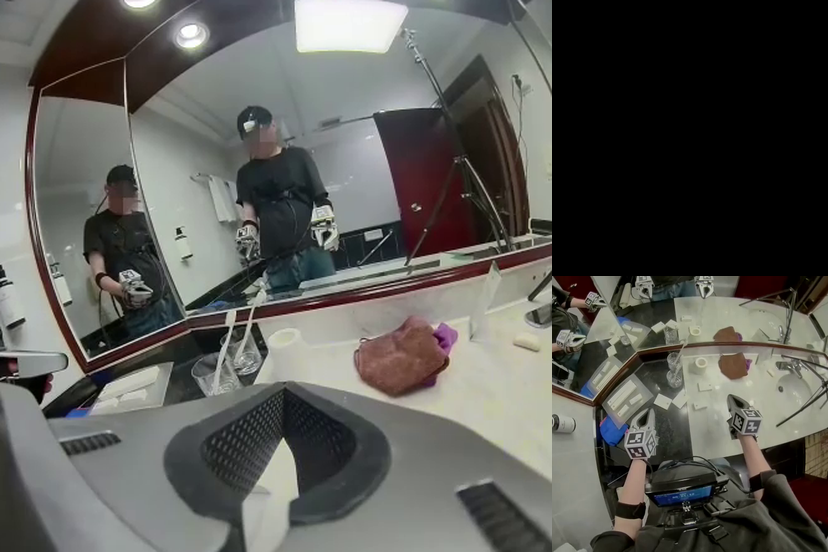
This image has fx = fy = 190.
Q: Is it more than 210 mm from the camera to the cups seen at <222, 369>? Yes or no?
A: Yes.
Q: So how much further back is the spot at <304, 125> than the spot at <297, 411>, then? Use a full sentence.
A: Along the optical axis, the spot at <304, 125> is offset behind the spot at <297, 411> by 1588 mm.
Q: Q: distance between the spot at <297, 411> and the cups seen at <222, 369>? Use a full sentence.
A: The segment joining the spot at <297, 411> and the cups seen at <222, 369> has a length of 294 mm.
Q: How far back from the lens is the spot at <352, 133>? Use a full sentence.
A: The distance between the lens and the spot at <352, 133> is 1934 mm.
